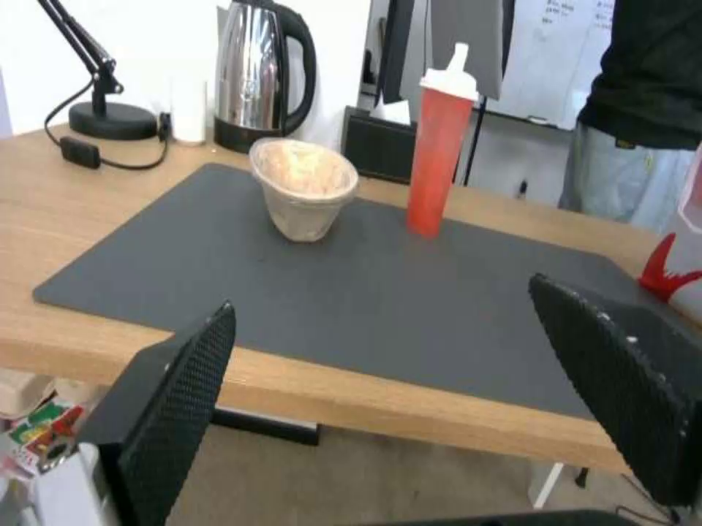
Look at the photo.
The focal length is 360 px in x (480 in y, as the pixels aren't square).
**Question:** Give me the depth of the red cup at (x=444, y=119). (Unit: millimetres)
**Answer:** 518 mm

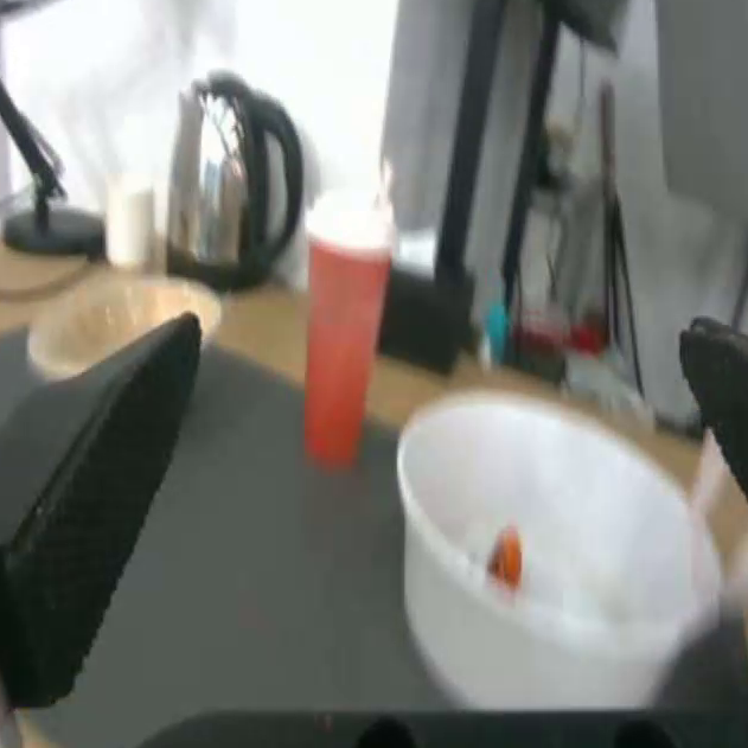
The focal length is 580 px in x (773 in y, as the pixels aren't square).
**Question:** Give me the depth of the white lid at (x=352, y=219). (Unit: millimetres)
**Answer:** 512 mm

